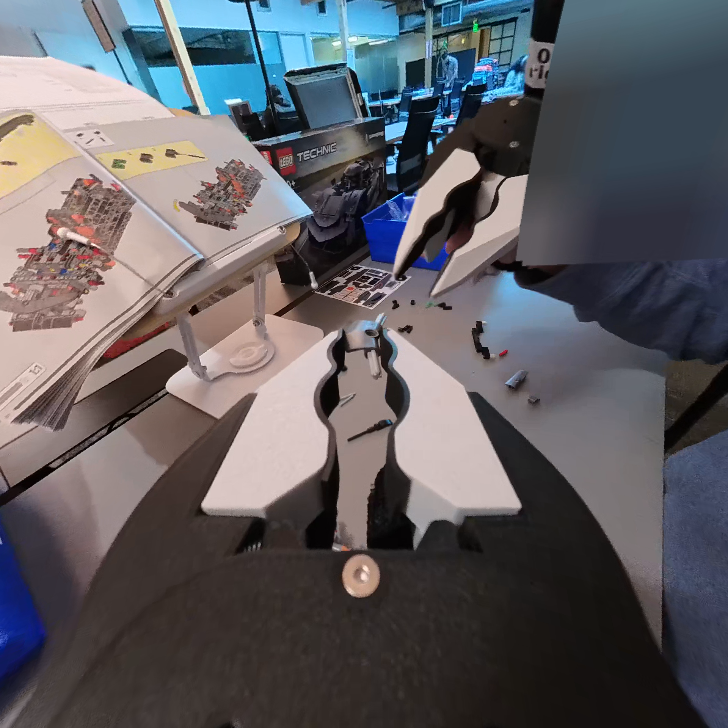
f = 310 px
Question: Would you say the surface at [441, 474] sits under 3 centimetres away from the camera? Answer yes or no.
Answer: no

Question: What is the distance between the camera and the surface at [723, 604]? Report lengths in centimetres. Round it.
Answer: The depth is 19 centimetres.

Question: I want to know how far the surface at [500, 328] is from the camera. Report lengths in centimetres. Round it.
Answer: Roughly 50 centimetres.

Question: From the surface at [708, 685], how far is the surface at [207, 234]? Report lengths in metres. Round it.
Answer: About 0.56 metres, straight-line.

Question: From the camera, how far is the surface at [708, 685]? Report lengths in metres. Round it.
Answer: It's about 0.18 metres away.

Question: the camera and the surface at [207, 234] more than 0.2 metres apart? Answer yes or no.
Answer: yes

